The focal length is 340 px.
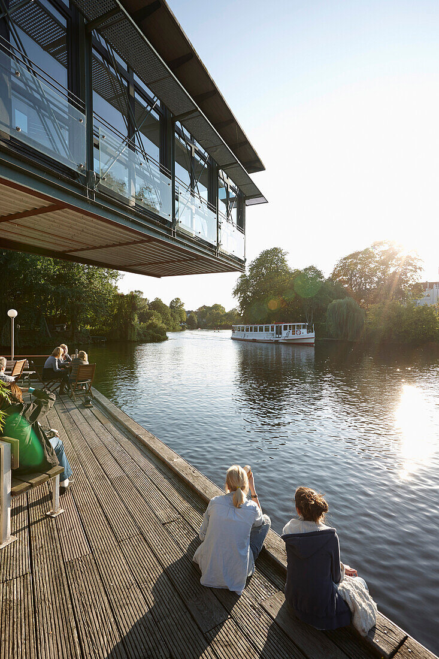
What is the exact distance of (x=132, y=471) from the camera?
206 inches

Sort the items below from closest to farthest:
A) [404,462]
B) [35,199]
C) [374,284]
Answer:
[35,199], [404,462], [374,284]

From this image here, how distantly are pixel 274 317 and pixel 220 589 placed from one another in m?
69.0

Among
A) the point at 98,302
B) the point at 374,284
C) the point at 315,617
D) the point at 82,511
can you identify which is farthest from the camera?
the point at 374,284

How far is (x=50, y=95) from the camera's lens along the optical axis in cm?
521

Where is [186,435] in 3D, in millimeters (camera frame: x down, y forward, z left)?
(3177, 10125, 990)

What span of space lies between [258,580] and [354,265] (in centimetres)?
7030

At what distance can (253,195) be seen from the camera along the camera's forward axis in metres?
13.1

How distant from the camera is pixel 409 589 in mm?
4438

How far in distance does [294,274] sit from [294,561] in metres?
69.9

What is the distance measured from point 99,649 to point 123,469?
3.07 meters

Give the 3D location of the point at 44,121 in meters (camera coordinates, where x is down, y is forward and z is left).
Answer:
(-3.12, 5.06, 2.63)

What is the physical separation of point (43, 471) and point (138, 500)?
4.08 ft

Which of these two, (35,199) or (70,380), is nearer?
(35,199)

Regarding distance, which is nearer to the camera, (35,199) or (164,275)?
(35,199)

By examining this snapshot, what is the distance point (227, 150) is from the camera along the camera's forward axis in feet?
33.9

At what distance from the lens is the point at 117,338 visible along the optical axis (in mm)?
49406

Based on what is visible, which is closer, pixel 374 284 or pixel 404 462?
pixel 404 462

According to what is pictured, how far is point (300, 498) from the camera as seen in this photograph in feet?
8.68

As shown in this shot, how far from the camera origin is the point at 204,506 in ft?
14.0

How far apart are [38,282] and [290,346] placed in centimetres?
3337

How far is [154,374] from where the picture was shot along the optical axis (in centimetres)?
2156

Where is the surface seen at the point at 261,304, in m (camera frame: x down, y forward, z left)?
(-5.43, 71.81, -8.94)
